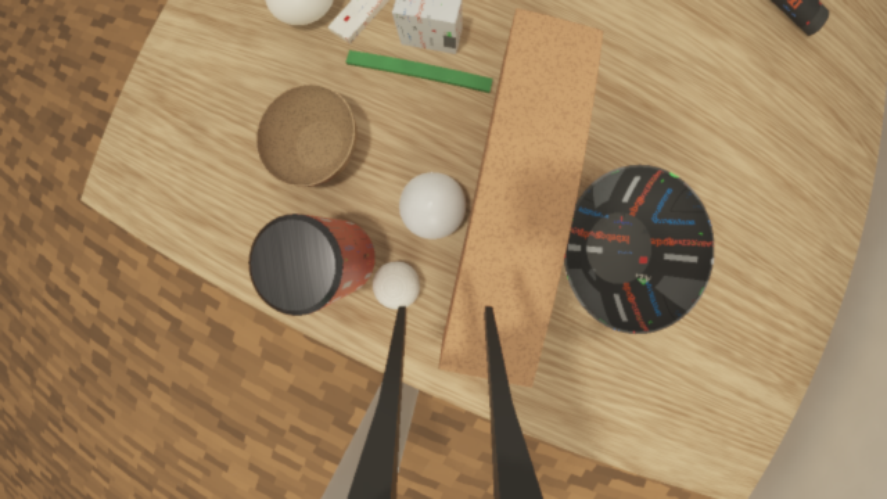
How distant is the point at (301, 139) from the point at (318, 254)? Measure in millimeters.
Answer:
166 mm
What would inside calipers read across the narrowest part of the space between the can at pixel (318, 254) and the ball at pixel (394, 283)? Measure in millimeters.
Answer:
5 mm
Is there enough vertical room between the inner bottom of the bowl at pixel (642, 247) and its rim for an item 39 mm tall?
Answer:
Yes
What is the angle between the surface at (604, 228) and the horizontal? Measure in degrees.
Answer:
1 degree
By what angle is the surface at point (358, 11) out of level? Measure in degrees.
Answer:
1 degree
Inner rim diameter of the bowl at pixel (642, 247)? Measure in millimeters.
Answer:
129 mm
